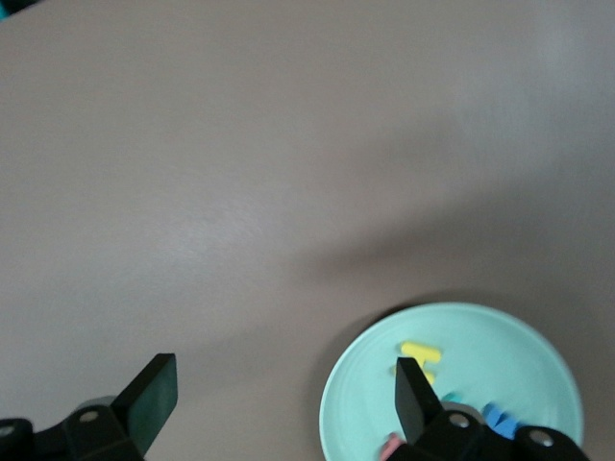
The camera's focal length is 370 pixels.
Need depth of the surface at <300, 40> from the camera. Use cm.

The surface at <300, 40> sits about 29.5 cm away.

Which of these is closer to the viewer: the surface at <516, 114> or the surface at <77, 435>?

The surface at <77, 435> is nearer the lens.

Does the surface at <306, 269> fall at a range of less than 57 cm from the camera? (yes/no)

yes

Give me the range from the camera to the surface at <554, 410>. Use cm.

It's roughly 29.4 cm from the lens.

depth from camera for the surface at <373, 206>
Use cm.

About 30.4 cm from the camera.

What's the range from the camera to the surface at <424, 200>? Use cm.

Its depth is about 30.1 cm.

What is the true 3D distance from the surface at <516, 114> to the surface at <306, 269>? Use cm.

Straight line: 20.7 cm.

